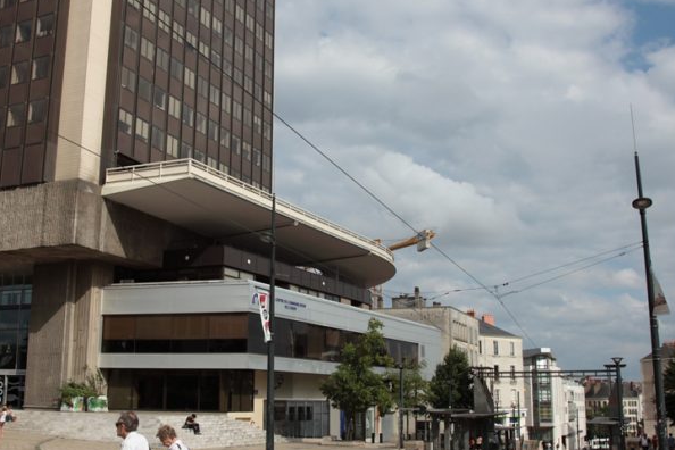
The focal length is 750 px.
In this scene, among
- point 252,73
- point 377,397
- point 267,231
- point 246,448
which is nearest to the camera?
point 246,448

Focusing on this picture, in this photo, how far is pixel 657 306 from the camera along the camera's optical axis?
24741mm

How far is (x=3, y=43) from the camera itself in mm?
46825

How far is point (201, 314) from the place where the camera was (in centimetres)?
4446

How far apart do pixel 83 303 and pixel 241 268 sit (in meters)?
10.3

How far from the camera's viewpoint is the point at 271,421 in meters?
26.5

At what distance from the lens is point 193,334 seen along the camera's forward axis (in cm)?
4449

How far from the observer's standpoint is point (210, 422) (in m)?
37.4

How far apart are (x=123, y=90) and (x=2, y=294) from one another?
52.8 ft

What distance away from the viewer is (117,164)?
45274mm

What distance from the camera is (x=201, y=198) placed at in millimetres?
45040

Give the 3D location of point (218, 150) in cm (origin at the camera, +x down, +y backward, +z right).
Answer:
(-552, -5558, -886)

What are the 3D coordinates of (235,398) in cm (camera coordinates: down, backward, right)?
(1035, -4440, -609)

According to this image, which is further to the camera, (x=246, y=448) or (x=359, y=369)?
(x=359, y=369)

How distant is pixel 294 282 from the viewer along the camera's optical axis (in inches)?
2150

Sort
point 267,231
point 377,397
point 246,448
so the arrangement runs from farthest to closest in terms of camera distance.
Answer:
point 267,231 > point 377,397 > point 246,448

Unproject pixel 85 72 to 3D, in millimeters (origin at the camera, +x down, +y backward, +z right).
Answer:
(-9062, -43903, -14940)

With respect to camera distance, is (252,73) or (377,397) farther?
(252,73)

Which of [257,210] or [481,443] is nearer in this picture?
[257,210]

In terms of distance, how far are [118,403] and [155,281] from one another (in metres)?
8.31

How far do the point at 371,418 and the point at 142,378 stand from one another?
64.1ft

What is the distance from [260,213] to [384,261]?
1862 cm

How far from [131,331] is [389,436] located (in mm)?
25846
